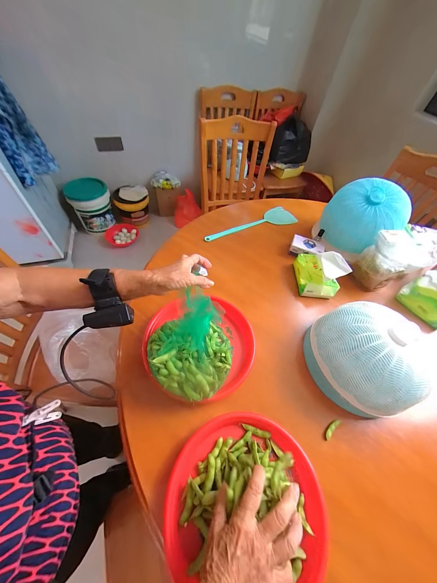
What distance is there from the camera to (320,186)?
1.802 m

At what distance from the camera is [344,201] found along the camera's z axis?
671mm

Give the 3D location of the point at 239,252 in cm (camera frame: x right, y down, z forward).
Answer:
(7.0, -13.2, 72.2)

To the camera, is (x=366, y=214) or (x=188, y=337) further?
(x=366, y=214)

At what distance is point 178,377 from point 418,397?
1.458ft

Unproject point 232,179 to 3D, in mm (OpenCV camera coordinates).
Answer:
(96, -765, 1451)

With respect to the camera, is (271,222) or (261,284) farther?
(271,222)

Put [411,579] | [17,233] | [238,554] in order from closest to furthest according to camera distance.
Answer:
[238,554] → [411,579] → [17,233]

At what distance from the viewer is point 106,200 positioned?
1.623 m

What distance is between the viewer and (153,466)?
0.399 metres

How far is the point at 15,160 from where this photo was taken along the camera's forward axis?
1027 mm

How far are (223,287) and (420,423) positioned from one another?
0.542m

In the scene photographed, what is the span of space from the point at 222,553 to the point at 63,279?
407 mm

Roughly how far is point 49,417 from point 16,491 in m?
0.140

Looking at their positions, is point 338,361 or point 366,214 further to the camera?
point 366,214

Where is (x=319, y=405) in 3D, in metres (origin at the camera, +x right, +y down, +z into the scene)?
(0.229, 0.256, 0.476)

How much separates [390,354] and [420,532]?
11.64 inches

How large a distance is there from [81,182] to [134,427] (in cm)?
167.9

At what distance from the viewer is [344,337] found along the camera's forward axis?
1.441 feet

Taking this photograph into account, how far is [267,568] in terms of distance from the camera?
25.2 cm

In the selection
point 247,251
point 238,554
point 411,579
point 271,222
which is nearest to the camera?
point 238,554

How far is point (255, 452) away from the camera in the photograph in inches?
15.03

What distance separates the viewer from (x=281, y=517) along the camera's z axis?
27.3cm
